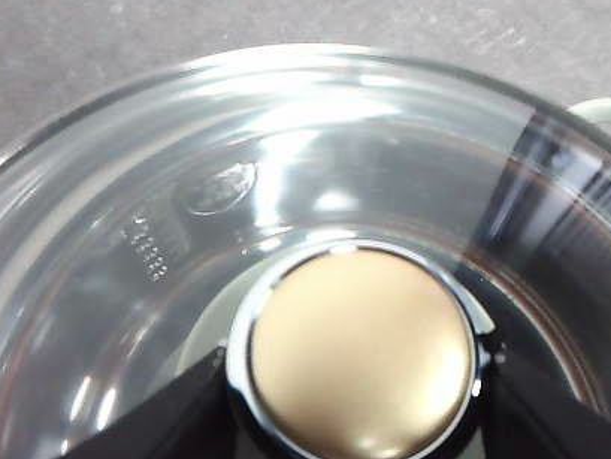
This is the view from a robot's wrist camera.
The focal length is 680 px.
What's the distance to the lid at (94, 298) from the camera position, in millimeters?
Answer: 191 mm.
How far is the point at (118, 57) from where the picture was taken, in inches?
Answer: 15.5 in.
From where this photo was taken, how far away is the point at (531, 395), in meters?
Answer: 0.102 m.
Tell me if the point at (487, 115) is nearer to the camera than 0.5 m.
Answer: Yes.
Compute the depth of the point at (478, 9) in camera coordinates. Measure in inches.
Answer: 16.3 in.
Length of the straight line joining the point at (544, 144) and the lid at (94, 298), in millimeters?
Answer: 130 mm.
